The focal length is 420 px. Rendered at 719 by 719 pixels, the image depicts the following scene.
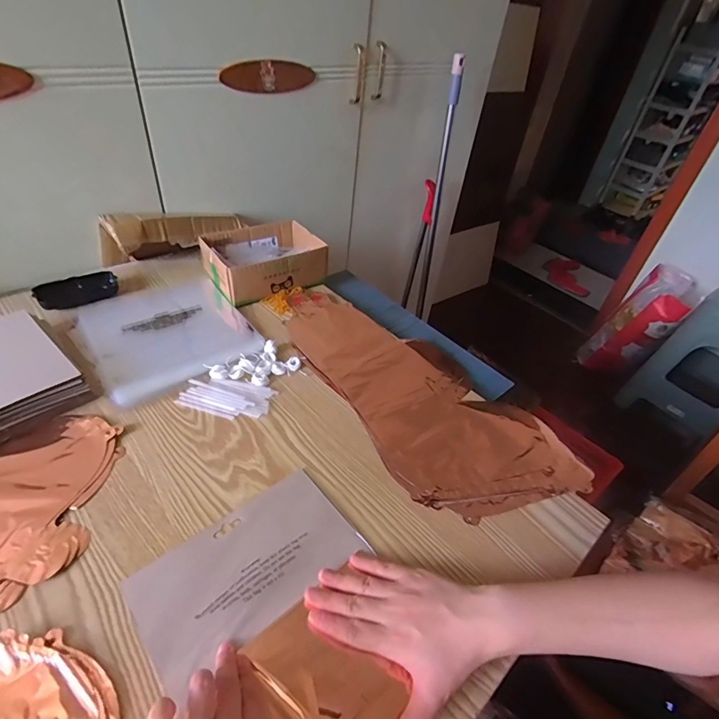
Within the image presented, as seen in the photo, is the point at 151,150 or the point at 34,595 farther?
the point at 151,150

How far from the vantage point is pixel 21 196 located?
2.086ft

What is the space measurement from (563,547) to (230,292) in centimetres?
57.2

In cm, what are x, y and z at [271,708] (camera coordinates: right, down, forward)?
(-6.6, 26.1, 31.8)

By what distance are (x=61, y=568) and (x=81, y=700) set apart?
11.2cm

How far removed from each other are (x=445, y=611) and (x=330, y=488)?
6.66 inches

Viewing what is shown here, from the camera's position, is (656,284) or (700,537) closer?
(700,537)

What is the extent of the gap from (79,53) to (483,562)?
0.827 meters

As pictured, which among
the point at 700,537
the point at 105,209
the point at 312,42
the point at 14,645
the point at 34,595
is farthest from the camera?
the point at 312,42

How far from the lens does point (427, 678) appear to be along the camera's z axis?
32.4 cm

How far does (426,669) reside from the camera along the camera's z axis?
0.326 metres

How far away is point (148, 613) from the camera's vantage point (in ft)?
1.180

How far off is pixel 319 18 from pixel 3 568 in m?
1.155

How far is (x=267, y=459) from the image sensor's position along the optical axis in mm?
485

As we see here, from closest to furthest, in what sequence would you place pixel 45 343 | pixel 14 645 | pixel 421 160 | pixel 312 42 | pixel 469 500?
pixel 14 645 < pixel 469 500 < pixel 45 343 < pixel 312 42 < pixel 421 160

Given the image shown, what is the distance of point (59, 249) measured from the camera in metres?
0.702

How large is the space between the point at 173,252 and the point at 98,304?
189 mm

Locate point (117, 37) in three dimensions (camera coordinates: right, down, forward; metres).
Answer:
(-0.345, -0.459, 0.605)

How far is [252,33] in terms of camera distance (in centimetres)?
103.3

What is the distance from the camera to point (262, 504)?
1.453ft

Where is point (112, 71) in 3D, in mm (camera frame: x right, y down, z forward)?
(-363, -423, 623)

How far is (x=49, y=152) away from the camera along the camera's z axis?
62.9cm

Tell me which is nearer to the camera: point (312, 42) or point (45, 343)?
point (45, 343)
